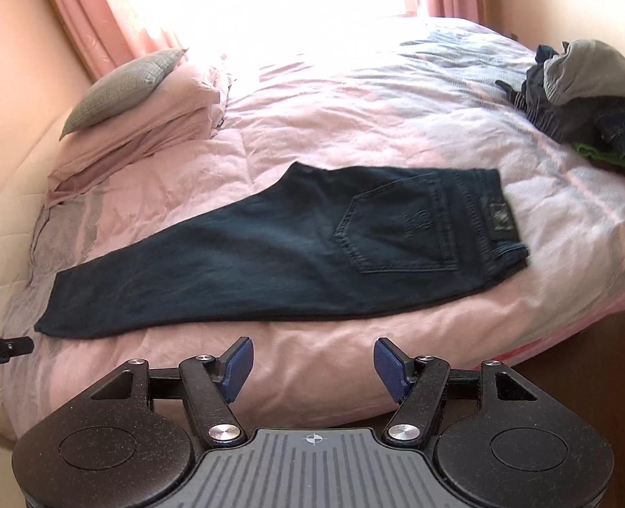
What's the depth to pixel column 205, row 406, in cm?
6.6 centimetres
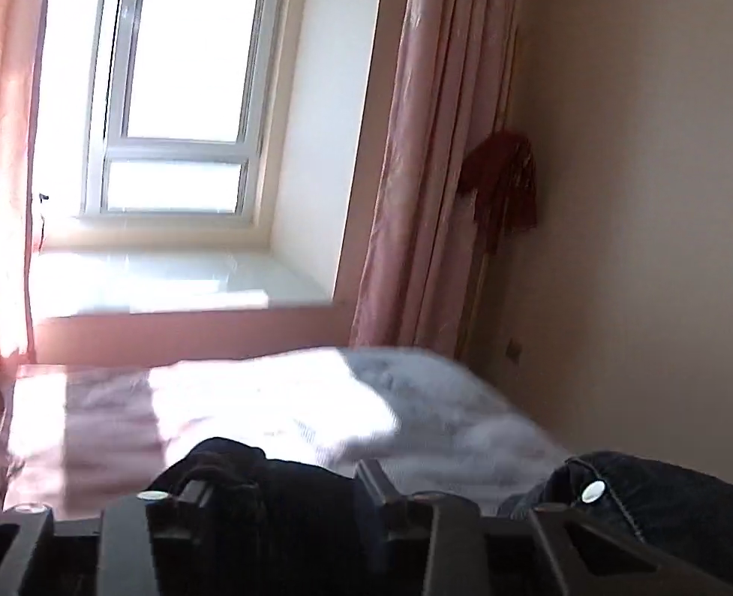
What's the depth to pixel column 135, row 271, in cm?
204.1 centimetres
